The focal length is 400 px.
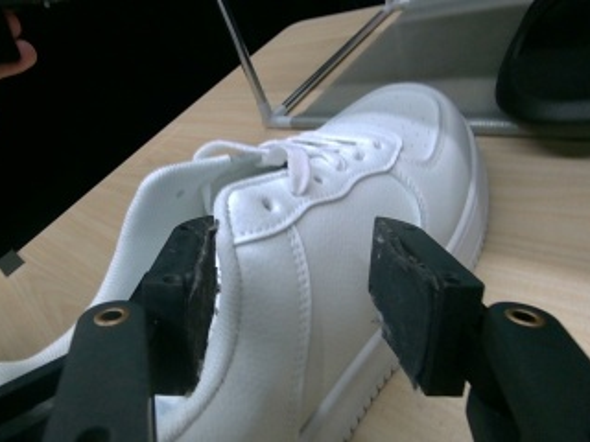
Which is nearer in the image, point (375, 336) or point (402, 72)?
point (375, 336)

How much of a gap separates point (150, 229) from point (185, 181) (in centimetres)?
2.3

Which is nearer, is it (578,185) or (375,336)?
(375,336)

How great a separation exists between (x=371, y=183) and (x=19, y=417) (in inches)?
5.39

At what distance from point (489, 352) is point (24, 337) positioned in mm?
330

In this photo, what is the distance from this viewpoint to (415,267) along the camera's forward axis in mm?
79

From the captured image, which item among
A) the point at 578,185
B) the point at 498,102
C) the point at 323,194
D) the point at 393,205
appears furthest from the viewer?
the point at 498,102

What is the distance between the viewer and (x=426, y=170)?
18.7 centimetres

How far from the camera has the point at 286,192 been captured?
0.442 feet

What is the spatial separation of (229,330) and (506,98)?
0.22 m

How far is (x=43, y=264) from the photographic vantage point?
0.36 meters

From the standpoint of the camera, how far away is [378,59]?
0.41 meters

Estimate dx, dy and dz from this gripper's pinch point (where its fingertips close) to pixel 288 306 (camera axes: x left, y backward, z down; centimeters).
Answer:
(0.1, -0.7, 1.9)

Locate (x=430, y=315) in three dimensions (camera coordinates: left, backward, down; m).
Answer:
(-0.024, -0.073, 0.017)

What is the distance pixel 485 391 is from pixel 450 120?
0.17 meters

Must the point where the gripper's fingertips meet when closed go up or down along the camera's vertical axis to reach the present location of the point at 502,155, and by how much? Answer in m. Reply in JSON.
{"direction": "up", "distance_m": 0.046}

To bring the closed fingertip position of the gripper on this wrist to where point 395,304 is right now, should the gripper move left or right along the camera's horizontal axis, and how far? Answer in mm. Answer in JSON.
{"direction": "right", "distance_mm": 22}

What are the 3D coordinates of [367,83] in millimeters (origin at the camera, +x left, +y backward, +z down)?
(-66, -378, -127)

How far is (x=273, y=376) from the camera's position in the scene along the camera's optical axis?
11.7 cm

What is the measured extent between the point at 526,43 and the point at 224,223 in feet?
0.84

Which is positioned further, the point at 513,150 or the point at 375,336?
the point at 513,150

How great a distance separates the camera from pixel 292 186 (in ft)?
0.45

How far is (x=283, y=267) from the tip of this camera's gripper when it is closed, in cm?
1.1

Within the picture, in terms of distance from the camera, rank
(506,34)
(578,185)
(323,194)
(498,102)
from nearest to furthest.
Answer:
(323,194)
(578,185)
(498,102)
(506,34)

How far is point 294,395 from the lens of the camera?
0.410 feet

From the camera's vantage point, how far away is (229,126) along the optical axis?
435mm

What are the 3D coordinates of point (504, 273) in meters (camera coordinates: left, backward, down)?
(-0.098, -0.198, 0.025)
